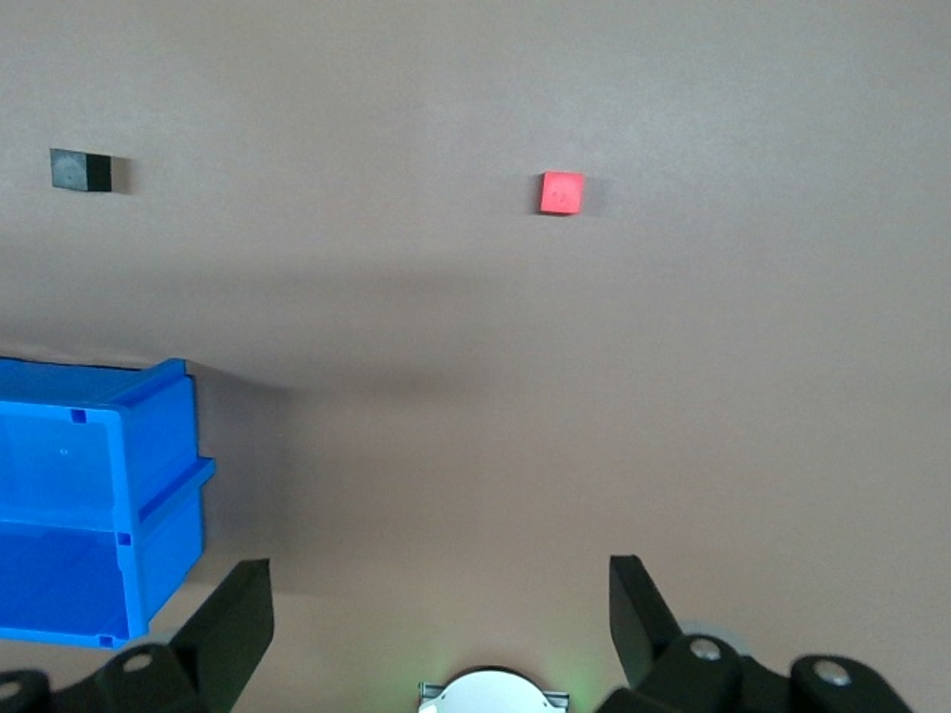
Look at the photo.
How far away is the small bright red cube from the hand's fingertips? 42.4 centimeters
